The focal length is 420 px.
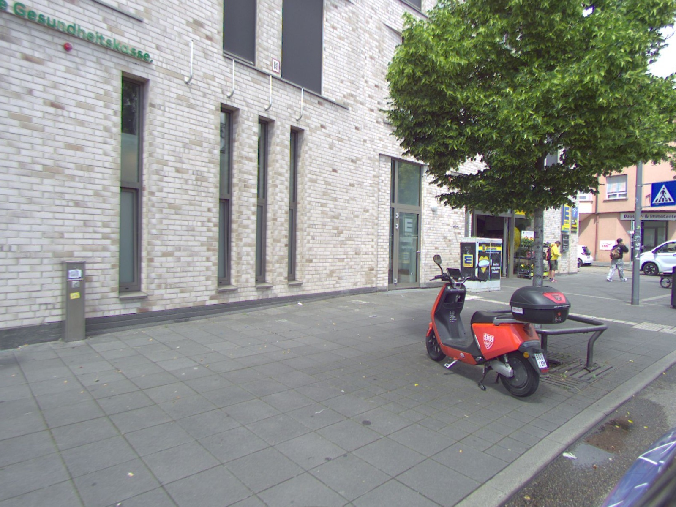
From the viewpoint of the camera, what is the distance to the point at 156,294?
6534 millimetres

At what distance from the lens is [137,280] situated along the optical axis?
650cm

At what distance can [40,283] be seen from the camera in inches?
208

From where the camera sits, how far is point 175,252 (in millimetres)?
6754

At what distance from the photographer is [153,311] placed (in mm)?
6507

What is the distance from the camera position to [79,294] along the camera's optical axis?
18.1ft

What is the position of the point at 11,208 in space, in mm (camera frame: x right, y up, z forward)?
(-4070, 535, 5010)

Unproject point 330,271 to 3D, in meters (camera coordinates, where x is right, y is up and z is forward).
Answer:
(-0.19, -0.39, 9.90)

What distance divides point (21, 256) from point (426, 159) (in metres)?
5.31

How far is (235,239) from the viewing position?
308 inches

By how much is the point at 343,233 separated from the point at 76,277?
6093 mm

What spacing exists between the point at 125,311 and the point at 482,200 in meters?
5.31

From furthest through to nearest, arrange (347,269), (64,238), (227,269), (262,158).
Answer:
(347,269) → (262,158) → (227,269) → (64,238)

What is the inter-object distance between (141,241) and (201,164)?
1.62 metres

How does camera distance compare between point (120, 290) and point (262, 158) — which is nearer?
point (120, 290)

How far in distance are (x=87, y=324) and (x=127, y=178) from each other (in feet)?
7.13

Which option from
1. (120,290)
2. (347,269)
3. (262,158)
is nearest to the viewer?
(120,290)

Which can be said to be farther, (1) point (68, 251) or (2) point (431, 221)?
(2) point (431, 221)

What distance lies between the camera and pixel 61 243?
17.9ft

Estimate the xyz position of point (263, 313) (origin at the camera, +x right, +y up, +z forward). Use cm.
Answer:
(-141, -109, 784)

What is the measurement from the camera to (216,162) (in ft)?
24.0

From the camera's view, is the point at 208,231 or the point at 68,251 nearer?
the point at 68,251

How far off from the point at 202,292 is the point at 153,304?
0.90 m
